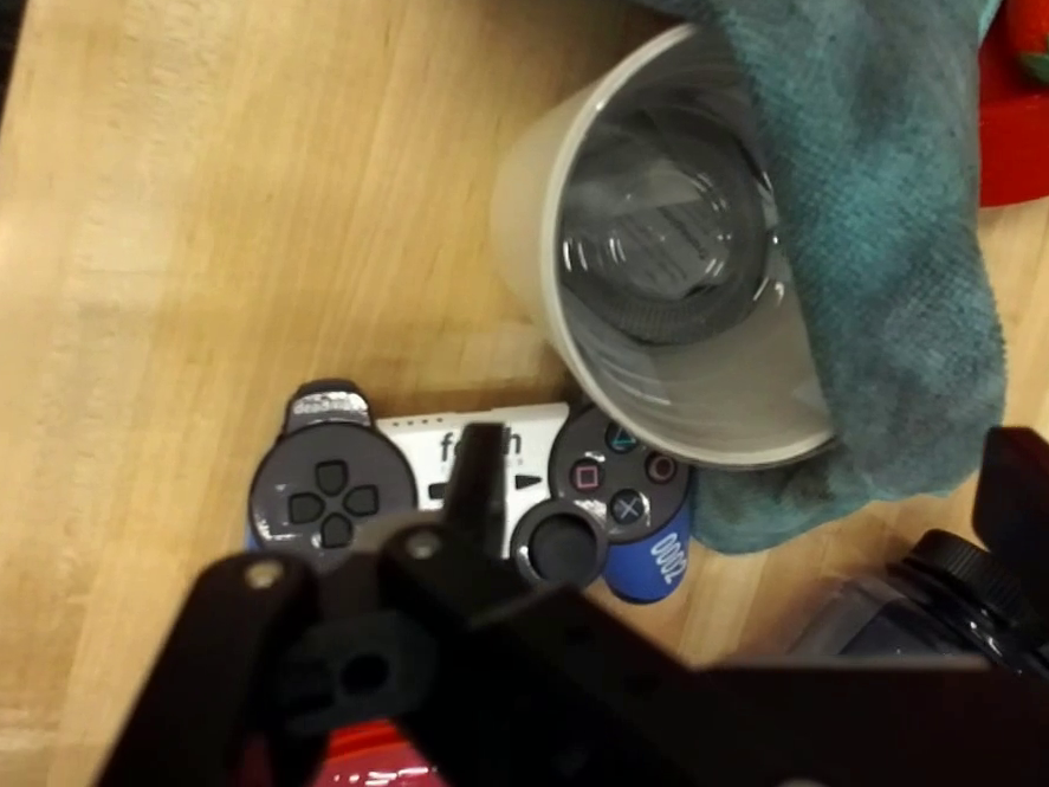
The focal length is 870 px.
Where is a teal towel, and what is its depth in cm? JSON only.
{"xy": [850, 13], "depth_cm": 17.4}
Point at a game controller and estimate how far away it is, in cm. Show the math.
Position in the image: (356, 469)
Edge pixels: (259, 466), (689, 512)
Span in pixels = sqrt((689 - 259)^2 + (512 - 466)^2) = 432 px
Real span ≈ 13.3 cm
Distance from the camera = focal length * real span / span in pixels = 870 * 13.3 / 432 = 26.8 cm
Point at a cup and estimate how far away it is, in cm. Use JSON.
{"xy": [635, 223], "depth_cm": 26.2}
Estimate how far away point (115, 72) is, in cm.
25.7
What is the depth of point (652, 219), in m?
0.258
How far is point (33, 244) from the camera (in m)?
0.260
